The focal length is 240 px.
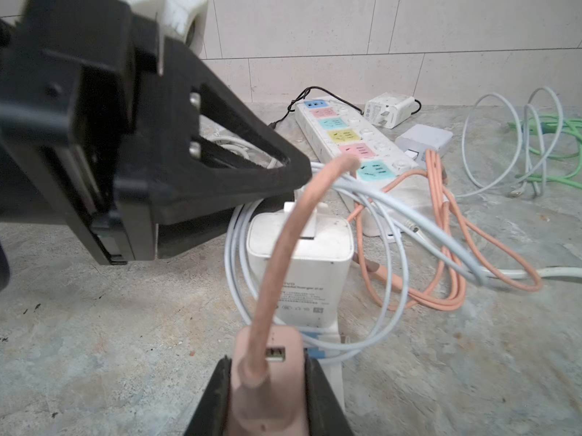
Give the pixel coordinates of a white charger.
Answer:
(299, 264)

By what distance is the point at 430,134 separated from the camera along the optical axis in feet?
1.078

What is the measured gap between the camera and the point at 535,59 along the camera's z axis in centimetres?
46.0

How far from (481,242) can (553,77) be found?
42.8 cm

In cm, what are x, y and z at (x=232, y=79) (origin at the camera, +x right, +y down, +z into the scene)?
(-13.8, -29.2, 56.8)

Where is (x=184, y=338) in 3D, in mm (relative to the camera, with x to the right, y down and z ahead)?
(-75, 80, 162)

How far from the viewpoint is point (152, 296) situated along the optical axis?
0.187 meters

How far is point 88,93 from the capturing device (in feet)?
0.197

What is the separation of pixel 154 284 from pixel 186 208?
0.497ft

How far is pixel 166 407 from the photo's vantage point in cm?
13.2

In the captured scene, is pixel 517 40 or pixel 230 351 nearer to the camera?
pixel 230 351

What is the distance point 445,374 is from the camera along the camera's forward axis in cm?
15.0

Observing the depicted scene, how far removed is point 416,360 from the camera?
155mm

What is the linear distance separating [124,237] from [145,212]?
2.2cm

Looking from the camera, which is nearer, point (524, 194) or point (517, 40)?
point (524, 194)

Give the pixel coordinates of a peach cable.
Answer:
(285, 241)

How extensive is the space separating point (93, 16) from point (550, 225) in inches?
13.58

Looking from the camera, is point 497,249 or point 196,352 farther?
point 497,249

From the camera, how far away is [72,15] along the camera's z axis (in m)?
0.060
